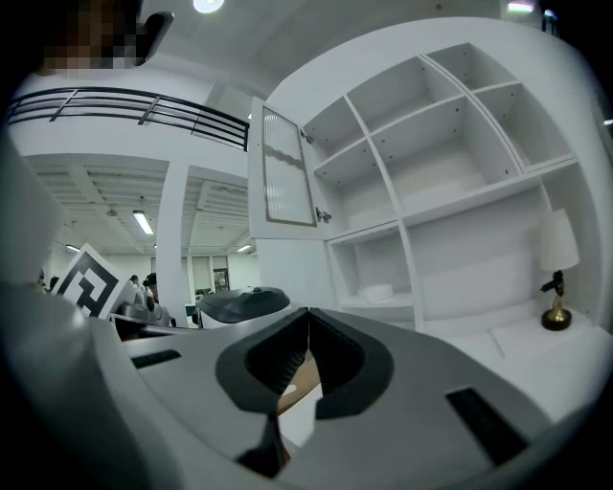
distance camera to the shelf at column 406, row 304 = 36.1 cm.
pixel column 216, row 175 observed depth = 152.2 cm.
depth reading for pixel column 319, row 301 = 92.9 cm.
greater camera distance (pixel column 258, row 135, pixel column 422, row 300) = Pixel column 422, row 300.
